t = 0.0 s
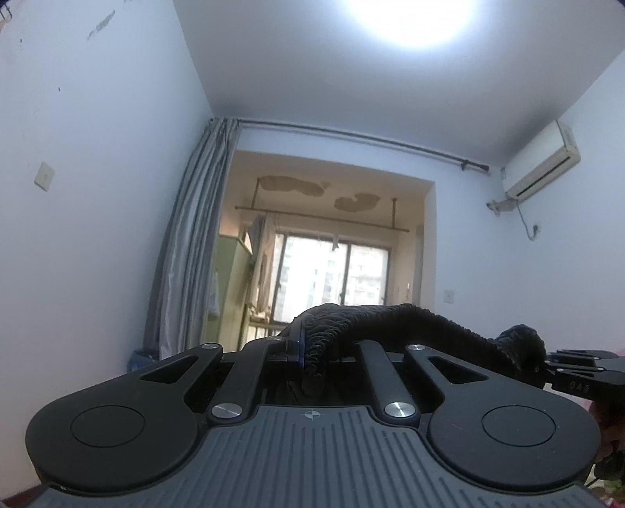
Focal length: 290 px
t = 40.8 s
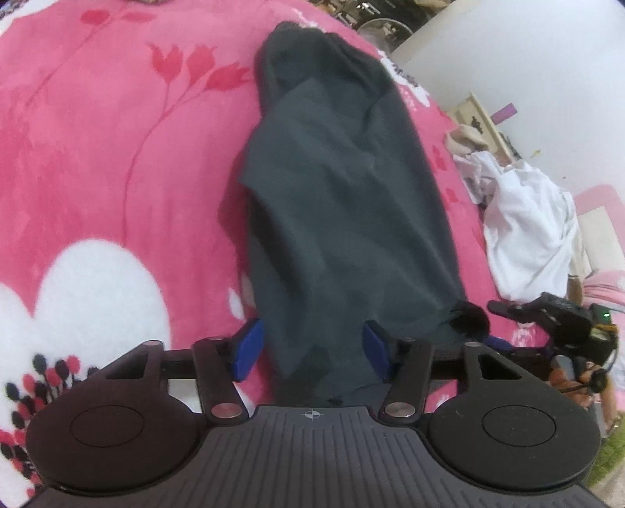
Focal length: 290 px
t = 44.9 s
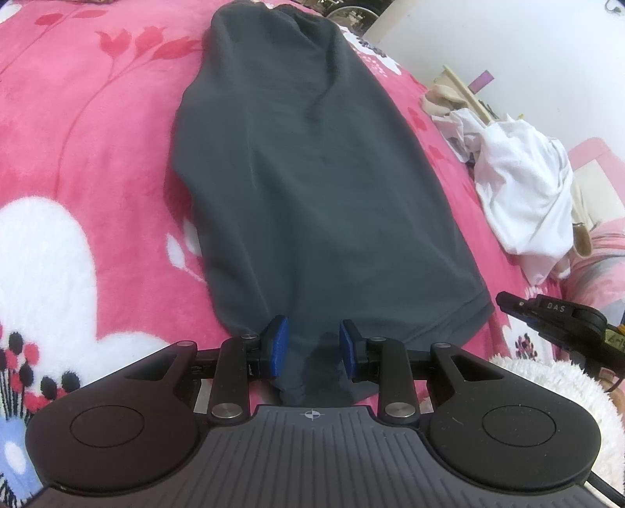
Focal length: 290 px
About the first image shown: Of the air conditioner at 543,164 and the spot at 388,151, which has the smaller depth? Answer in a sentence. Out of the air conditioner at 543,164 and the spot at 388,151, closest to the camera is the air conditioner at 543,164.
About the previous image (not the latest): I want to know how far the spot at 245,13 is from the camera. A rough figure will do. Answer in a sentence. Measured from the camera, the spot at 245,13 is 0.3 metres away.
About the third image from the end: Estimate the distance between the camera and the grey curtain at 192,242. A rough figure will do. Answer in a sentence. The range from the camera to the grey curtain at 192,242 is 1.7 metres.
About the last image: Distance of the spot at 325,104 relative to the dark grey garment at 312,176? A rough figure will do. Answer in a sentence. distance from the dark grey garment at 312,176 to the spot at 325,104 is roughly 0.1 metres
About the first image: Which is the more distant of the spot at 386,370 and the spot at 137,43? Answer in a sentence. Comparing the spot at 386,370 with the spot at 137,43, the object at greater depth is the spot at 137,43.
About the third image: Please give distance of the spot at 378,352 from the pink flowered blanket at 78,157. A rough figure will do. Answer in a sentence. The direct distance between the spot at 378,352 and the pink flowered blanket at 78,157 works out to 0.2 metres.
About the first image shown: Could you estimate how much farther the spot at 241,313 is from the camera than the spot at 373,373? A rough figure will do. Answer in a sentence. The depth gap between the spot at 373,373 and the farther spot at 241,313 is 2.5 metres.
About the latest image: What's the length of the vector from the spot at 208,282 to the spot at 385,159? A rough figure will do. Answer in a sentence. The real-world distance between the spot at 208,282 and the spot at 385,159 is approximately 0.2 metres.
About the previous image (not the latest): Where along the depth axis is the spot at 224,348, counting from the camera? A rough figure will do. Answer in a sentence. The distance between the camera and the spot at 224,348 comes out to 0.1 metres.
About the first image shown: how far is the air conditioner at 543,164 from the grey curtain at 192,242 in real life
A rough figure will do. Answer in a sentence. The distance of the grey curtain at 192,242 from the air conditioner at 543,164 is about 2.3 metres.
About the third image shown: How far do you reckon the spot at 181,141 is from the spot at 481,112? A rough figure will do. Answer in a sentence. Measured point to point, the spot at 181,141 and the spot at 481,112 are 1.4 metres apart.
